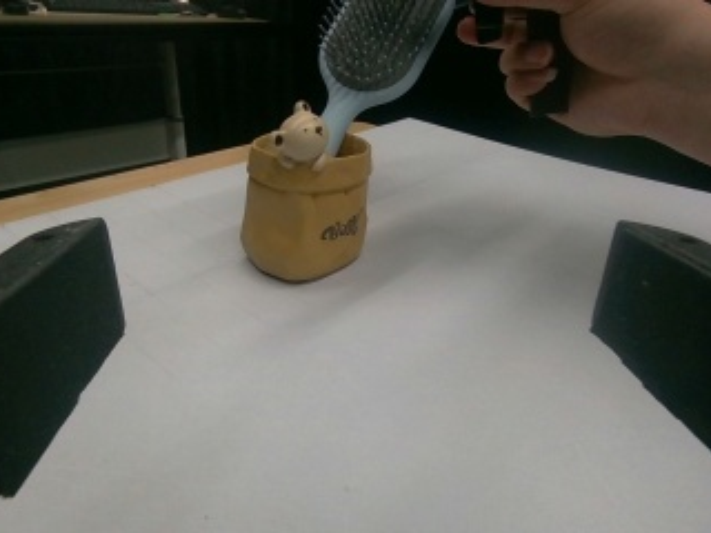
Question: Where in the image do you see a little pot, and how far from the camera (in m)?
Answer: (303, 216), 0.28 m

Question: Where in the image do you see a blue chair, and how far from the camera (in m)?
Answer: This photo doesn't show any blue chair.

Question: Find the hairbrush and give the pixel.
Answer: (374, 45)

